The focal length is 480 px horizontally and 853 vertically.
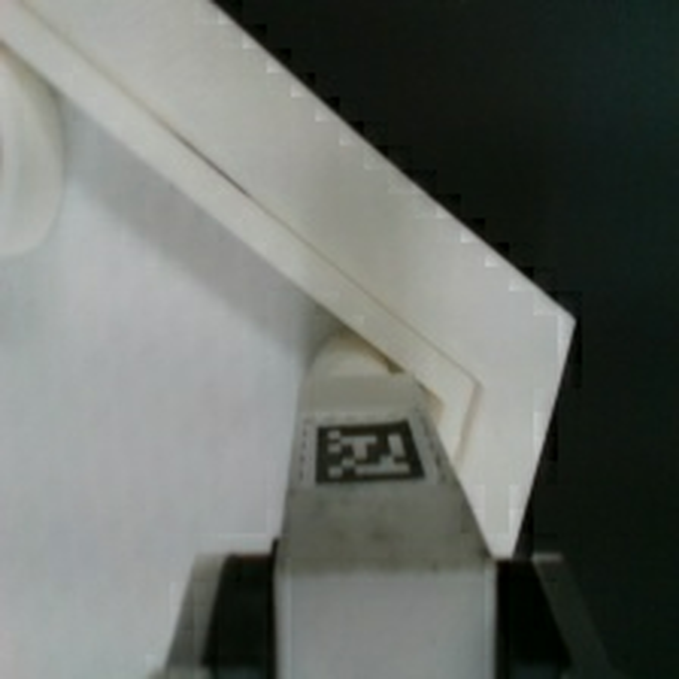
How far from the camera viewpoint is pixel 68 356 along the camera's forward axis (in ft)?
0.494

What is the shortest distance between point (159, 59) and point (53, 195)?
46mm

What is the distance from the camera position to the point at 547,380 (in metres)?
0.134

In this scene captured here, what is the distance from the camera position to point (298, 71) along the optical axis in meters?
0.149

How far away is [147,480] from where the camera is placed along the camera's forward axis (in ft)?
0.511

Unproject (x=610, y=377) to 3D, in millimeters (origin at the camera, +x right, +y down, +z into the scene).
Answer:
(91, 8, 164)

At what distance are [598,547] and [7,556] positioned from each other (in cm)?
19.9

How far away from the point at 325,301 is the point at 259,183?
0.97 inches

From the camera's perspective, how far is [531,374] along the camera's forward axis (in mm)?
133

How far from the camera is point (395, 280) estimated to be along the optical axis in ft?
0.422

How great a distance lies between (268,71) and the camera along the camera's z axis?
0.121m

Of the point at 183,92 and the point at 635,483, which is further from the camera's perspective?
the point at 635,483

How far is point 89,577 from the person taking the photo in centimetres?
15.8

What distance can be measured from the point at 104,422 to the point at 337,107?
93mm

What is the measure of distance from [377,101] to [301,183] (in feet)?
0.131

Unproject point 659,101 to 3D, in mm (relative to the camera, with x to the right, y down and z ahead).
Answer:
(104, -43, 158)

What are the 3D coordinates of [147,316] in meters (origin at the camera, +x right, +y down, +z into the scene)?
(-0.062, -0.003, 0.151)

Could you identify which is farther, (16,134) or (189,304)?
(189,304)

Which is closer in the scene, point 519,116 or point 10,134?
point 10,134

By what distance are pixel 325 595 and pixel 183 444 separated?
0.106m

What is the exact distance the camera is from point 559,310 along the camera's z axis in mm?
133
